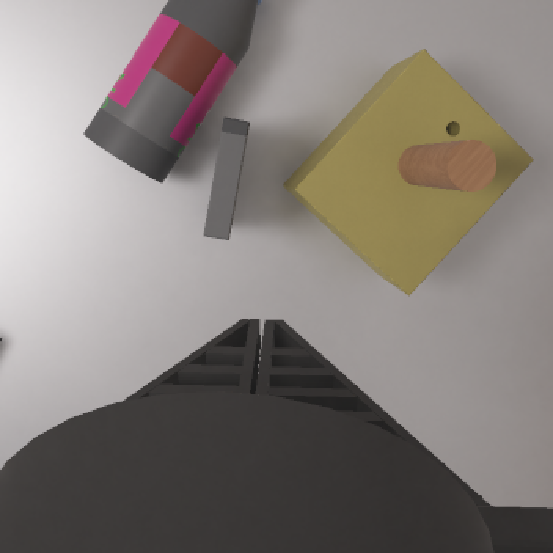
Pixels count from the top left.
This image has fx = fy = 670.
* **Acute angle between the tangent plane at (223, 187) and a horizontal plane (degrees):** 0
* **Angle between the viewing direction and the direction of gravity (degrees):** 11
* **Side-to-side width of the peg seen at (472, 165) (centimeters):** 1.8
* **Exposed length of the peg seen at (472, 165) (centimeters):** 6.5
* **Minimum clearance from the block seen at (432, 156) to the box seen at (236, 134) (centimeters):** 2.5
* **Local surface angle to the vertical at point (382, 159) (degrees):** 90
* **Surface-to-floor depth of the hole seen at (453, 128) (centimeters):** 1.3
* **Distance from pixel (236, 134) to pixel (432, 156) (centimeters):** 8.4
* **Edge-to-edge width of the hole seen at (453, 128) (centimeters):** 0.7
